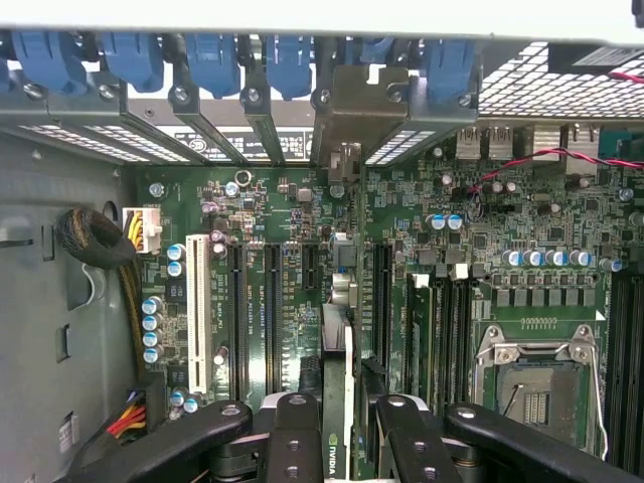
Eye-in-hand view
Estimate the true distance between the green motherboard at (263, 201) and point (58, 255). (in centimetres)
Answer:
10.1 cm
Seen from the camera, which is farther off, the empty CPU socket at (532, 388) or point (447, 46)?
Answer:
The empty CPU socket at (532, 388)
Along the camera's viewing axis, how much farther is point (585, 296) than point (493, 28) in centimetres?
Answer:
16.0 cm
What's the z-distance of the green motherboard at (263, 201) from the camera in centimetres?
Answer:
22.2 cm
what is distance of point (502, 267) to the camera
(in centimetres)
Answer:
23.0 cm
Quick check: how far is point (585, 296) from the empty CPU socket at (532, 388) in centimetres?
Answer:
6.3 cm
